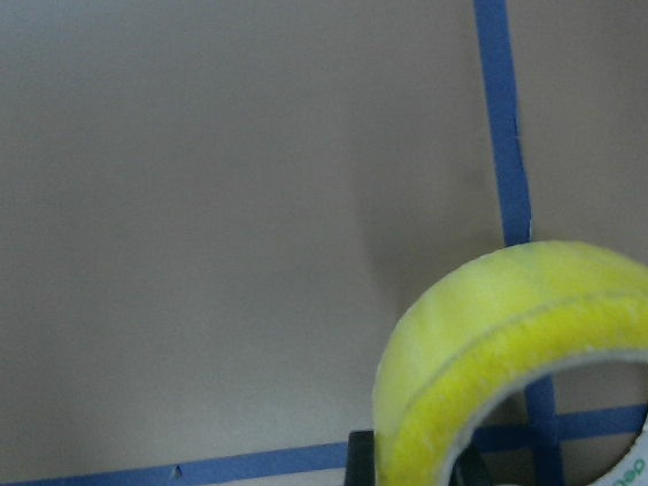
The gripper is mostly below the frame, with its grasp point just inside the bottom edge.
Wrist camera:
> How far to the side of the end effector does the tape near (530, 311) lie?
Right: 0.027 m
